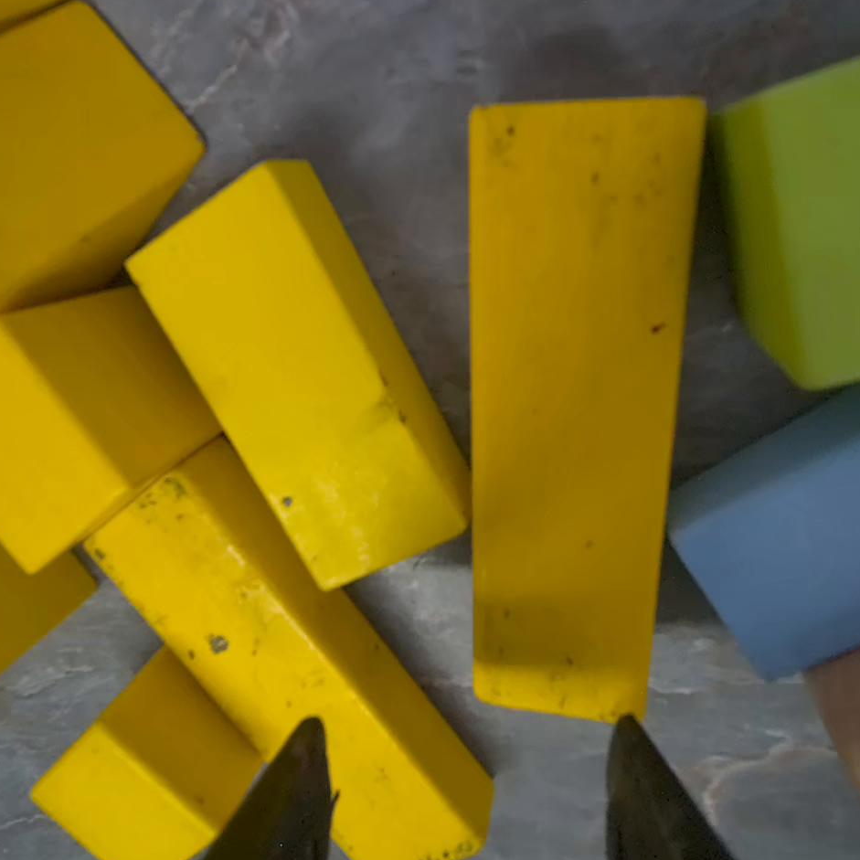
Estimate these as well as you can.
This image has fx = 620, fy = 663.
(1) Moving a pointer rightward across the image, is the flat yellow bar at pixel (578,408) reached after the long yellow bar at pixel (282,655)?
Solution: yes
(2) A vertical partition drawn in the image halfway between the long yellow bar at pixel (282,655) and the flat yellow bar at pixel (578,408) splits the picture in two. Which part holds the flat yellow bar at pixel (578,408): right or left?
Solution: right
